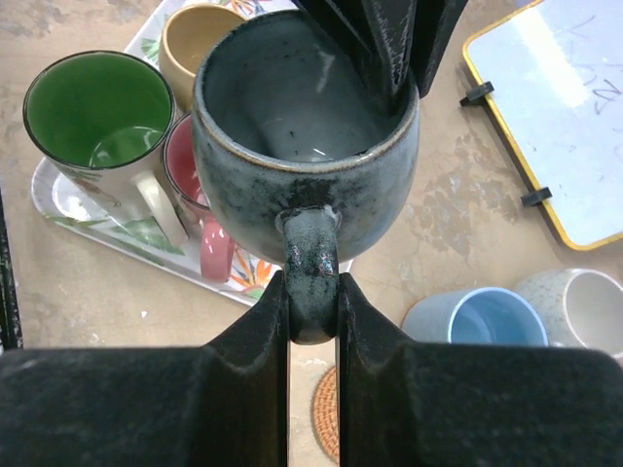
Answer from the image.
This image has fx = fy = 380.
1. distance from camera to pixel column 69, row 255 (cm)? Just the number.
34.9
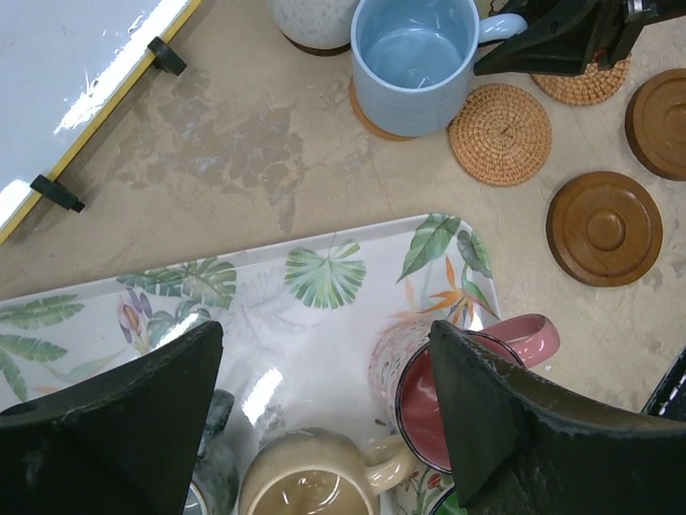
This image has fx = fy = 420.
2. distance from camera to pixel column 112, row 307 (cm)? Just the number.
35.4
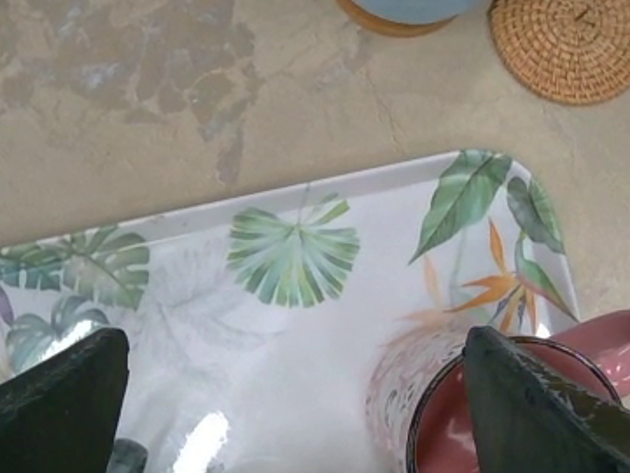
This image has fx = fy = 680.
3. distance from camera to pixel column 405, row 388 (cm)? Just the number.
28.2
